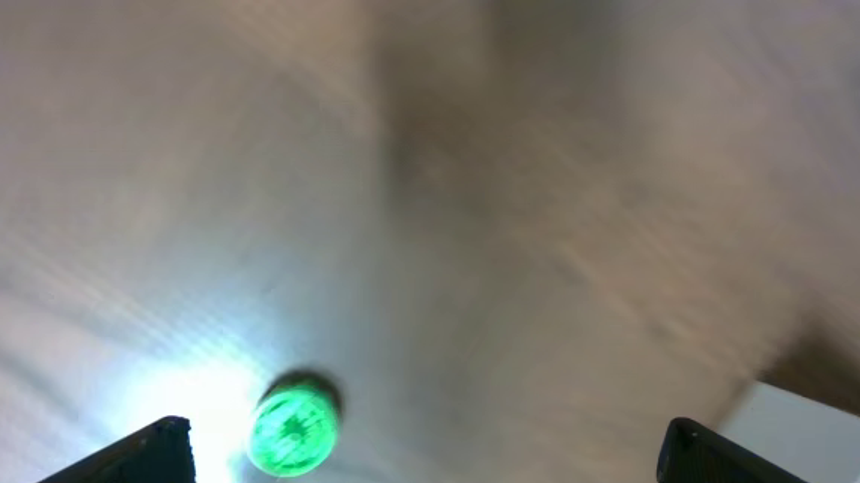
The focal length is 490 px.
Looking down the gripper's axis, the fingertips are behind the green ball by 0.149 m.
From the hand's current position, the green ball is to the left.
